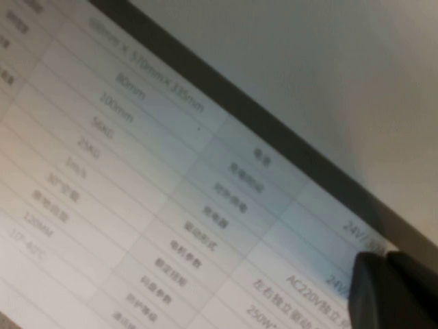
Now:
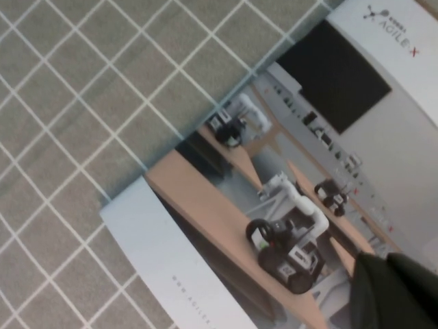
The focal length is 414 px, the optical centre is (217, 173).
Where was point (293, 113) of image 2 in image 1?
out of view
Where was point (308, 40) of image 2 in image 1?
out of view
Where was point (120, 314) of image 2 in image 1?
out of view
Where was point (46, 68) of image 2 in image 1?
out of view
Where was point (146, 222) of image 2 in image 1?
out of view
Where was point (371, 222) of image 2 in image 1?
out of view
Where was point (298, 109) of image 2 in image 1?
out of view
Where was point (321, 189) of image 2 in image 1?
out of view
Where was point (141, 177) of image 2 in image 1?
out of view
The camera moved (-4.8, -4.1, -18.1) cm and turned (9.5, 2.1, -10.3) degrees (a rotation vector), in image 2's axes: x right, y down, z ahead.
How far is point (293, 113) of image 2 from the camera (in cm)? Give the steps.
In image 1: out of view, so can't triangulate
Depth ≈ 32.1 cm
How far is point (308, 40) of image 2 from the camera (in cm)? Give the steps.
In image 1: out of view, so can't triangulate
Depth ≈ 33.2 cm
